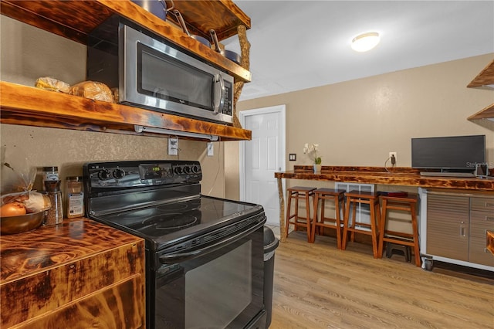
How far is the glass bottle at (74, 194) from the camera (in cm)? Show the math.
Opposite edges: (73, 176), (75, 217)
Physical size ≈ 18.4 cm
Size in the image = √((75 − 73)² + (217 − 176)²) = 41 px
Focal length ≈ 220 px
Distance from the camera = focal length × physical size ÷ size in the image = 220 × 18.4 ÷ 41 = 98.7 cm
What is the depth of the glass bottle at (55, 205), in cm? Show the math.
Opposite edges: (53, 180), (54, 224)
Physical size ≈ 17.9 cm
Size in the image = √((54 − 53)² + (224 − 180)²) = 44 px
Distance from the camera = focal length × physical size ÷ size in the image = 220 × 17.9 ÷ 44 = 89.5 cm
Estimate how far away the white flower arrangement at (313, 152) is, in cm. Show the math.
Opposite edges: (313, 143), (313, 164)
Physical size ≈ 33.1 cm
Size in the image = 164 − 143 = 21 px
Distance from the camera = focal length × physical size ÷ size in the image = 220 × 33.1 ÷ 21 = 346.8 cm
